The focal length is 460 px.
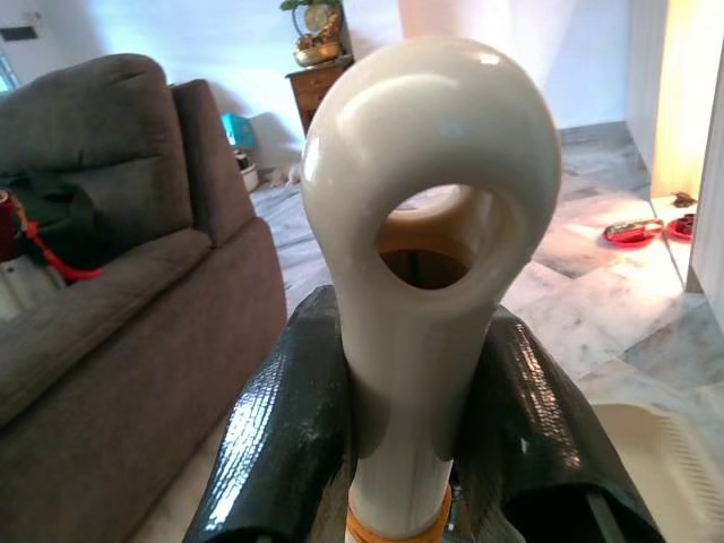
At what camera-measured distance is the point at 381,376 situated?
0.211ft

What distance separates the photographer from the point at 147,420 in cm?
89.7

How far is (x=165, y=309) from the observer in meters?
0.926

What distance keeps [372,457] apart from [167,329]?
942mm

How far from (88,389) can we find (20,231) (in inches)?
12.58

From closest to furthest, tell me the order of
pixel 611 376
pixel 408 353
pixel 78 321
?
pixel 408 353 → pixel 78 321 → pixel 611 376

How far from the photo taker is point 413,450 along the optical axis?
0.075 meters

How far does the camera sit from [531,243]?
0.068 metres

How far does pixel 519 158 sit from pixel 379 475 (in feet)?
0.199

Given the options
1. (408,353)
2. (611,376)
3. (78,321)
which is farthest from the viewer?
(611,376)

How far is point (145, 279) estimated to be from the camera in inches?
35.45

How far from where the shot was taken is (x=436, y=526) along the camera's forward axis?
10.0 centimetres

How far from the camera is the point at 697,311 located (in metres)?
1.182

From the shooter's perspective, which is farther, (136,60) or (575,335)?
(575,335)

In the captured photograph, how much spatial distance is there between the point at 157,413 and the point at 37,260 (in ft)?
1.288

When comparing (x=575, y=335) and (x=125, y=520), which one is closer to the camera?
(x=125, y=520)

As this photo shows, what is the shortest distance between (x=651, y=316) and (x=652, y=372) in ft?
0.742

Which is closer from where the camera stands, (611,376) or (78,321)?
(78,321)

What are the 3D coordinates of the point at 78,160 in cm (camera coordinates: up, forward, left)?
(23.3, 98.6, 61.1)

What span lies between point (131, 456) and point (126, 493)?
7.0 centimetres

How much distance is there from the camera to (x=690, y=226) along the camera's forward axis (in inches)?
58.04

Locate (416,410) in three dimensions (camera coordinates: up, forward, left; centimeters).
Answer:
(-2.1, 6.7, -0.8)

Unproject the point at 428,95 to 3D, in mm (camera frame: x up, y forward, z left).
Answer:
(28, 74, -10)
